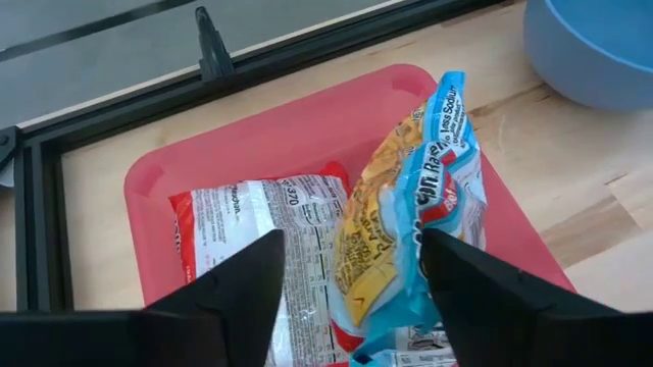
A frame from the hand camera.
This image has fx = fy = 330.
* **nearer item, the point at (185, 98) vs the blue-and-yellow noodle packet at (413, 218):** The blue-and-yellow noodle packet at (413, 218)
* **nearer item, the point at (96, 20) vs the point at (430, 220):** The point at (430, 220)
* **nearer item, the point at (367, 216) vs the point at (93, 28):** The point at (367, 216)
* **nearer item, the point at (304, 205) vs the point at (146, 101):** The point at (304, 205)
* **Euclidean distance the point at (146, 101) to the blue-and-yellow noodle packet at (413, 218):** 24 cm
